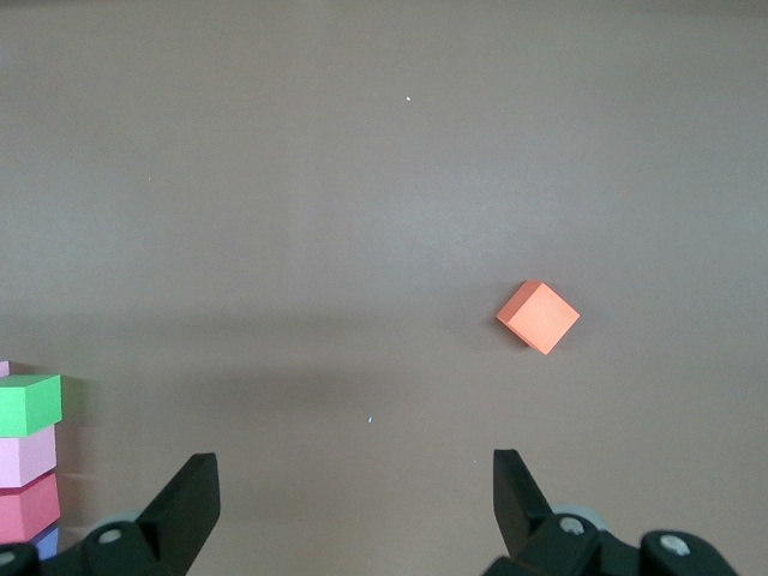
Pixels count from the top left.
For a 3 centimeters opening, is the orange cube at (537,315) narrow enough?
nope
